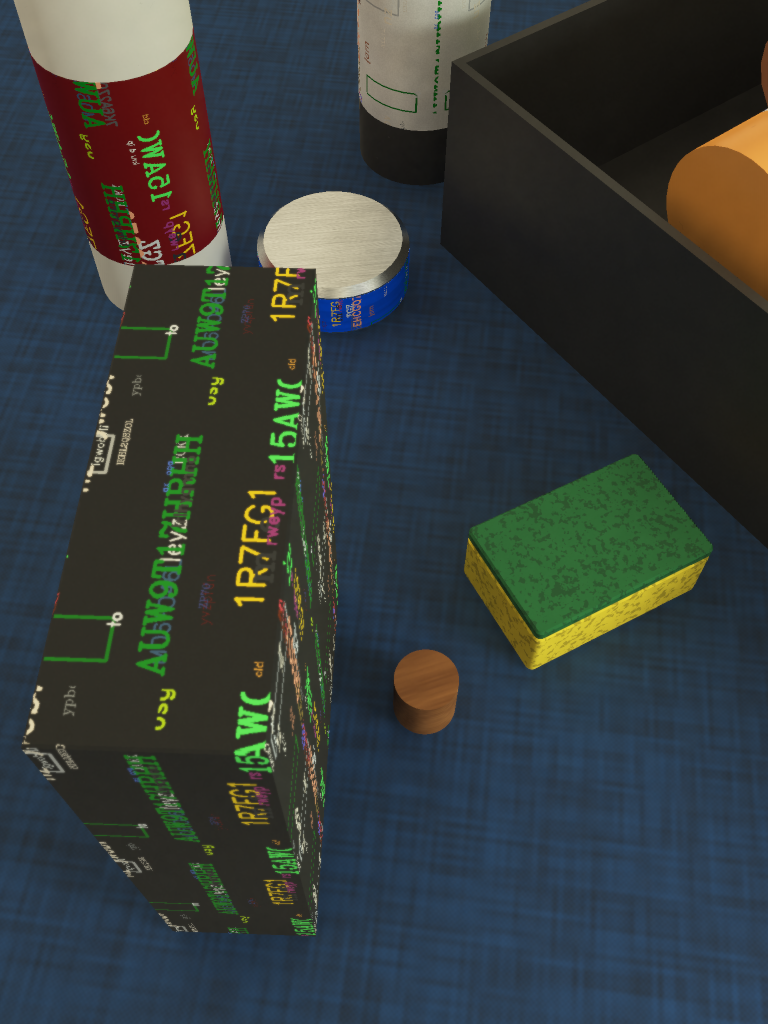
**How far does the box @ (202, 604) lie from the point of view of this shot? A rough figure will do.**
10 inches

**Estimate, in the real 3D scene, the distance from the point at (586, 363) to the box @ (202, 604). A rough figure will do.**
14 inches

**Of the can @ (342, 255) and the cylinder @ (425, 691), which one is farther from the camera?**
the can

**Tell me the distance from the viewpoint to the sponge @ (584, 559). A rough figure will do.**
18 inches

**If you measured straight from the can @ (342, 255) to the point at (189, 33) with a ruler, what would you get? A rough figure will do.**
5 inches

**How far off is the point at (213, 291) from whoever took this picture? A rough figure will do.**
12 inches

**At what distance from the camera does the point at (189, 33) appear? A rough figure will do.**
19 inches

**Can you tell how far the point at (586, 363) is from the camera? A rough figure will do.**
22 inches

